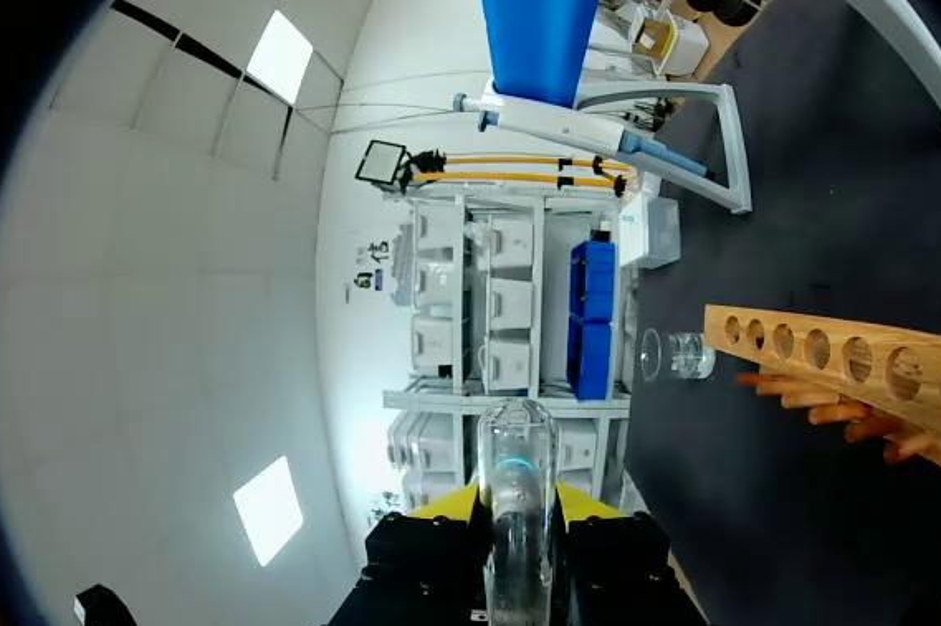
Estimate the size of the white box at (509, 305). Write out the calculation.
Real size ≈ 24.3 cm
Endpoints: (509, 279), (509, 327)
Size in the image = 327 − 279 = 48 px
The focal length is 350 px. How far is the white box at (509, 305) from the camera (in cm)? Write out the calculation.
Depth = focal length × real size ÷ size in the image = 350 × 24.3 ÷ 48 = 177.2 cm
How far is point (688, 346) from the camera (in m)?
0.384
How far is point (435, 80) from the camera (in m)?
2.046
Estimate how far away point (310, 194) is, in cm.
208.4
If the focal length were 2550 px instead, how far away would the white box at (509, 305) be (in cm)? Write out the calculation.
Depth = focal length × real size ÷ size in the image = 2550 × 24.3 ÷ 48 = 1290.9 cm
